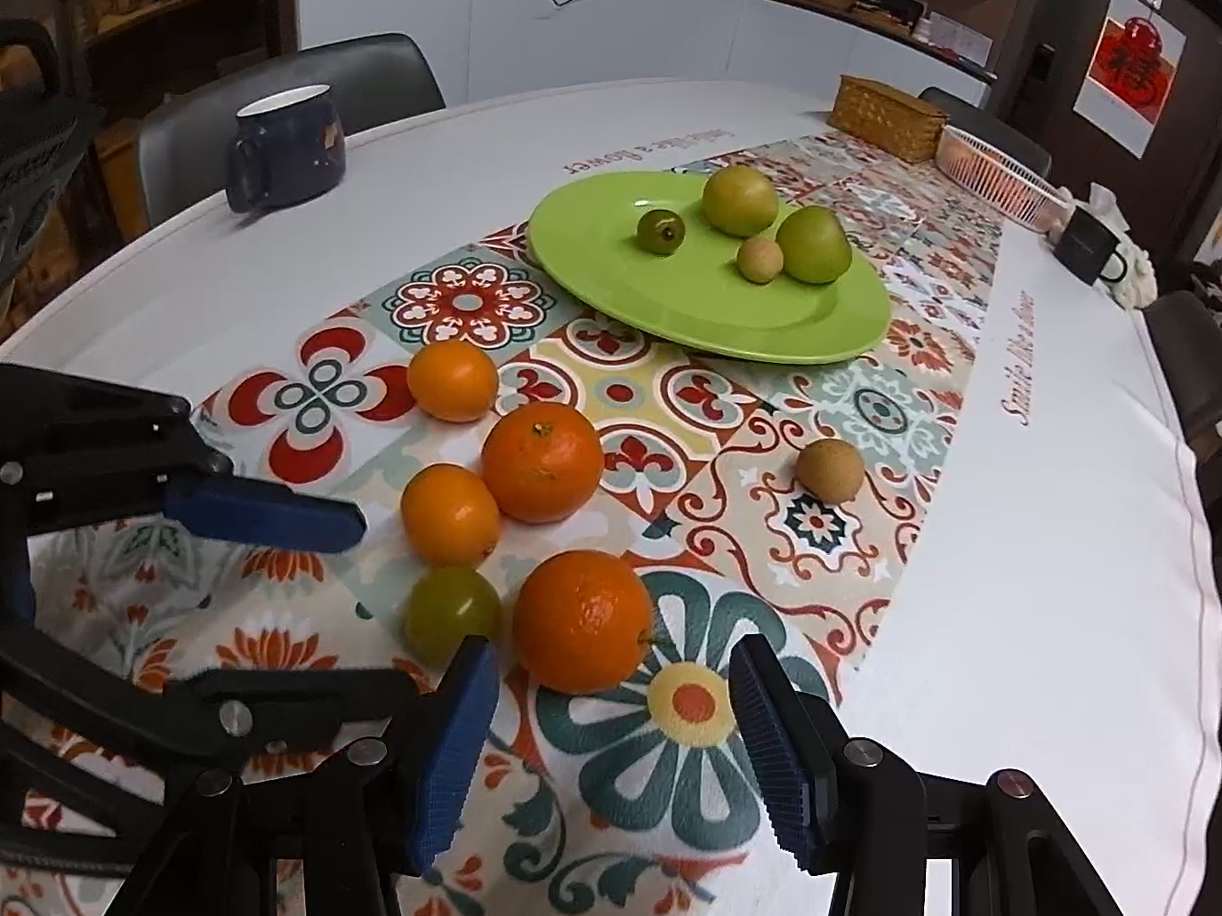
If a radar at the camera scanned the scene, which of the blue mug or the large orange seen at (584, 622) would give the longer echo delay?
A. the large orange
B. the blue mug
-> B
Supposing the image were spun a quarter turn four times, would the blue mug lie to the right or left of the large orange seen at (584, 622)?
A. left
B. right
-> A
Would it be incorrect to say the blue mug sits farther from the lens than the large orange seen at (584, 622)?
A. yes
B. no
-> B
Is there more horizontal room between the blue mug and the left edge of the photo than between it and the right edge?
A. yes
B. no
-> B
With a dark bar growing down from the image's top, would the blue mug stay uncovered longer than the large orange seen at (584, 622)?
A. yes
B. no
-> B
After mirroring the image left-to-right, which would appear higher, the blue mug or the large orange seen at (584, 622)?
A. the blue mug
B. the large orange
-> A
